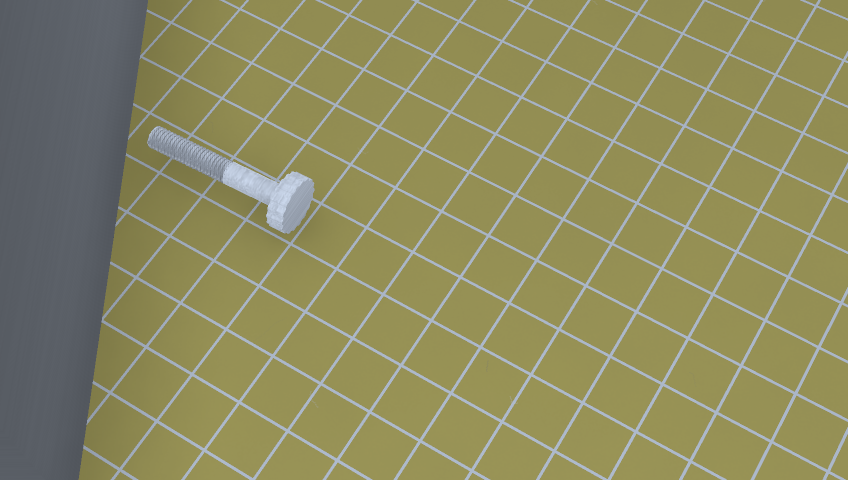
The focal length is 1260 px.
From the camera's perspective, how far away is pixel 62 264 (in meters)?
0.351

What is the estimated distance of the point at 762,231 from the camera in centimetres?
40.1

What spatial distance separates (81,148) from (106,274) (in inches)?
1.81

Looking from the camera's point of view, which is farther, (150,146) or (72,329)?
(150,146)

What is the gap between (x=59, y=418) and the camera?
0.348m

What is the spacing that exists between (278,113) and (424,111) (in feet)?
0.163

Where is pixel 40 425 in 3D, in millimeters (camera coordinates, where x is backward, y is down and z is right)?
(-331, 49, -101)

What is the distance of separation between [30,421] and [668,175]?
21.3 centimetres

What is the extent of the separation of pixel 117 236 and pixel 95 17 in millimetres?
70

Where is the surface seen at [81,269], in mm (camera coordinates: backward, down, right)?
(-369, 9, -100)

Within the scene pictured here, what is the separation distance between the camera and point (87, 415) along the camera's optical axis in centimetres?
37.5

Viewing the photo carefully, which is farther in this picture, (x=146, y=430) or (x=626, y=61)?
(x=626, y=61)

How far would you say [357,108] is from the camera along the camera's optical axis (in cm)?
42.8

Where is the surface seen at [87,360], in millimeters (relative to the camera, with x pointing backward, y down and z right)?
(-375, 36, -100)

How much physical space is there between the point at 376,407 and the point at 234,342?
1.93 inches

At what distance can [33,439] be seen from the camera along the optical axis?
1.069 ft

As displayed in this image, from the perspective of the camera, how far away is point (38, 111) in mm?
331

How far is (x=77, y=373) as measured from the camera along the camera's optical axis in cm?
36.5

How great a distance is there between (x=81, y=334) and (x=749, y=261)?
206 millimetres

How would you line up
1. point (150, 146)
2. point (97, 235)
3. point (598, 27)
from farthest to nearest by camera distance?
1. point (598, 27)
2. point (150, 146)
3. point (97, 235)

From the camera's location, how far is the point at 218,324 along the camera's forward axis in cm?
38.9

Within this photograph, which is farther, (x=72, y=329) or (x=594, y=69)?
(x=594, y=69)

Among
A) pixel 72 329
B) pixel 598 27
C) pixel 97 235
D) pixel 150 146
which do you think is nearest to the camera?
pixel 72 329
